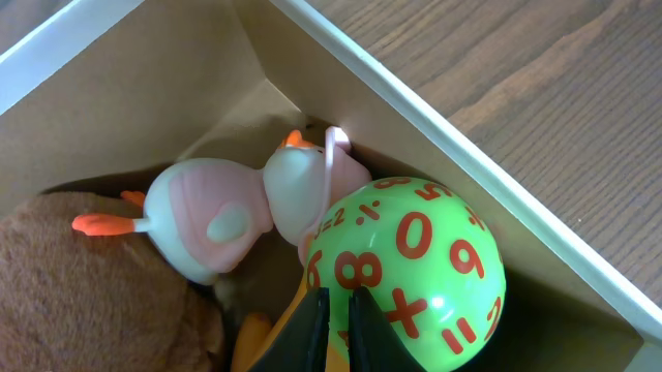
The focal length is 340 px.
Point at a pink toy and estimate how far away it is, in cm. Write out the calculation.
Location: (214, 203)
Opposite edges: (210, 159), (238, 262)
Size in the image = sqrt((238 - 210)**2 + (262 - 159)**2) = 107 px
Real size ~ 4.5 cm
Distance from the camera = focal length * real size / size in the image = 340 * 4.5 / 107 = 14.3 cm
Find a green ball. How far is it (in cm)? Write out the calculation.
Location: (403, 243)
Opposite edges: (308, 256), (505, 288)
Size in the image = sqrt((505 - 308)**2 + (288 - 256)**2) = 200 px
Real size ~ 5.8 cm
Distance from the camera = focal length * real size / size in the image = 340 * 5.8 / 200 = 9.9 cm
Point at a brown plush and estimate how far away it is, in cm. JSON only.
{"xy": [104, 311], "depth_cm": 11.1}
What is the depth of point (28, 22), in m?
0.224
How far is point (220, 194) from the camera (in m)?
0.133
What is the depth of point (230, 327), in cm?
17.1
